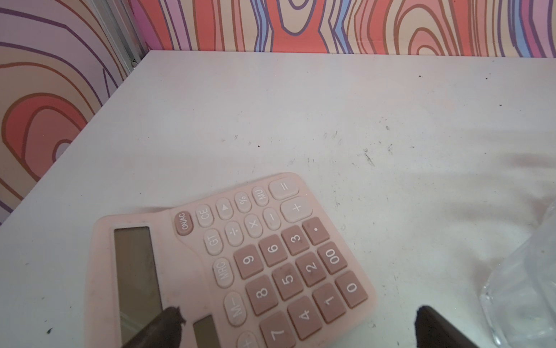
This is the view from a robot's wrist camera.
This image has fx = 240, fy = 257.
- Next: the pink calculator at (249, 271) or the surface at (307, 213), which is closer to the camera?
- the pink calculator at (249, 271)
- Need depth of the surface at (29, 58) from the camera.
- about 292 millimetres
- Checking: how far is the surface at (29, 58) from the pink calculator at (249, 271)?
- about 338 millimetres
- Please tell me the depth of the surface at (124, 328) as seen from the camera.
- about 121 millimetres
